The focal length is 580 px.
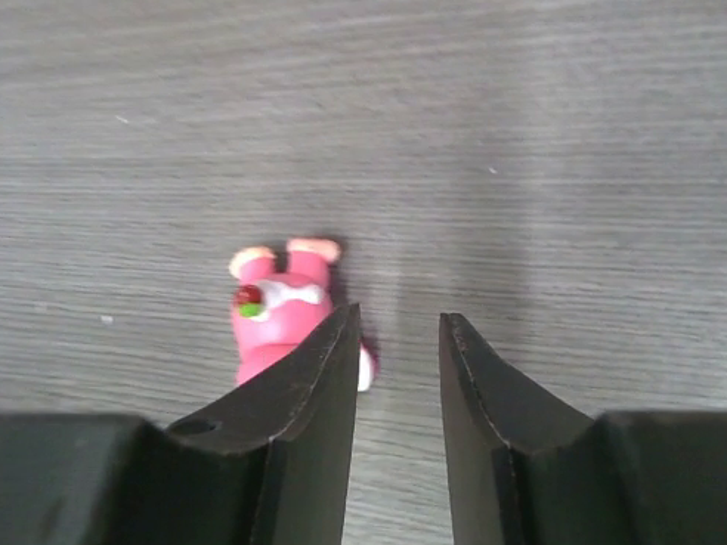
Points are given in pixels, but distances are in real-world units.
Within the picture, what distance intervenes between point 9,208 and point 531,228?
215 mm

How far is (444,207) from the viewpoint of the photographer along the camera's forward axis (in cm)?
18.2

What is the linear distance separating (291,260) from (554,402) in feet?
0.38

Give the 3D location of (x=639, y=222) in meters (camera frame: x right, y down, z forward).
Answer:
(0.080, -0.015, 0.161)

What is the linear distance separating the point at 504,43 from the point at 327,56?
0.06 meters

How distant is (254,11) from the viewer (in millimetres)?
205

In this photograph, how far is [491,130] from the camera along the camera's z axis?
176mm

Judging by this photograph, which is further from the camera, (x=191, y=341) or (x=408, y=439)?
(x=191, y=341)

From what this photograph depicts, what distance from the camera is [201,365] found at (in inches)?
8.62

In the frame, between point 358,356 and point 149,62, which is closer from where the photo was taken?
point 358,356

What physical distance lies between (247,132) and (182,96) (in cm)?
3.2

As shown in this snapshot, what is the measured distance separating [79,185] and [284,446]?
20.9 cm

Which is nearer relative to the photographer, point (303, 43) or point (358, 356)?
point (358, 356)

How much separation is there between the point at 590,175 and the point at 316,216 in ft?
0.29

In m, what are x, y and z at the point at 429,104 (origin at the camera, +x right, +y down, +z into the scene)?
(0.021, -0.054, 0.183)

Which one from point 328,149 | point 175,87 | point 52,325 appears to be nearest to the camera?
point 328,149

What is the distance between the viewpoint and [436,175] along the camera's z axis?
0.600ft

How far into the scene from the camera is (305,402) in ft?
0.29

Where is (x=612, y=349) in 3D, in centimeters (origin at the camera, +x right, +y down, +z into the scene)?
(7.3, 2.3, 16.5)

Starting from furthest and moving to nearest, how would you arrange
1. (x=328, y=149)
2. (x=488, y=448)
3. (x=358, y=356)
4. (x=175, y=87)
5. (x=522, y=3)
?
(x=175, y=87) → (x=328, y=149) → (x=522, y=3) → (x=358, y=356) → (x=488, y=448)

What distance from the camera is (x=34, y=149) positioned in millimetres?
246

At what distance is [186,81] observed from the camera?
217 mm

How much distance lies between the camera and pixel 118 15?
0.23 metres
